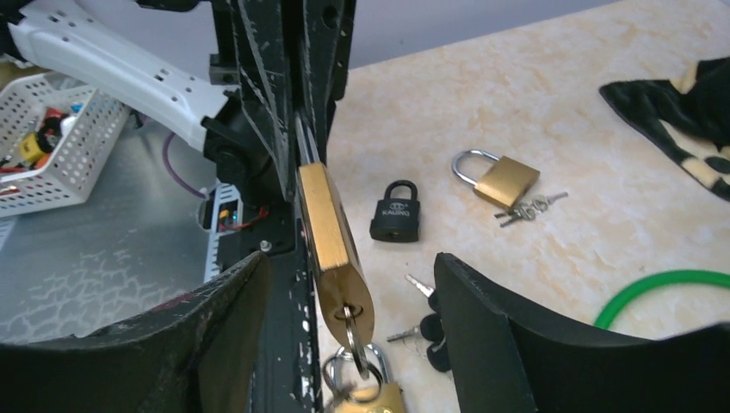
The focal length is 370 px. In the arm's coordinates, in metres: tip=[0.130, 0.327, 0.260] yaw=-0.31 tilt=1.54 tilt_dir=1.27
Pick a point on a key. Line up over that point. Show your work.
Key: pixel (429, 327)
Going straight down, the gripper lands at: (355, 260)
Gap right in the image ≈ 0.031 m
Gap up in the image ≈ 0.060 m (as if seen from straight overhead; perspective puts the point's pixel below the landing spot)
Image right, in the arm's axes = (cos(yaw), sin(yaw)) = (cos(-0.31), sin(-0.31)) = (0.952, -0.305)
Image up, in the arm's axes = (-sin(yaw), cos(yaw)) = (0.305, 0.952)
Move = gap right × image right + gap up × image up = 0.031 × (0.952, -0.305) + 0.060 × (0.305, 0.952) = (0.048, 0.048) m
Target = tip + move = (0.130, 0.327) + (0.048, 0.048) = (0.178, 0.375) m
Distance to move = √(0.048² + 0.048²) = 0.068 m
Lined up before moving (within 0.02 m)? 0.068 ≥ 0.02, so no
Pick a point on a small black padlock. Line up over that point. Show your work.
Small black padlock: pixel (393, 224)
Going straight down, the gripper lands at: (355, 260)
Gap right in the image ≈ 0.002 m
Gap up in the image ≈ 0.175 m
Image right, in the arm's axes = (cos(yaw), sin(yaw)) = (cos(-0.31), sin(-0.31)) = (0.952, -0.305)
Image up, in the arm's axes = (-sin(yaw), cos(yaw)) = (0.305, 0.952)
Move = gap right × image right + gap up × image up = 0.002 × (0.952, -0.305) + 0.175 × (0.305, 0.952) = (0.055, 0.166) m
Target = tip + move = (0.130, 0.327) + (0.055, 0.166) = (0.185, 0.493) m
Distance to move = √(0.055² + 0.166²) = 0.175 m
Lined up before moving (within 0.02 m)? 0.175 ≥ 0.02, so no
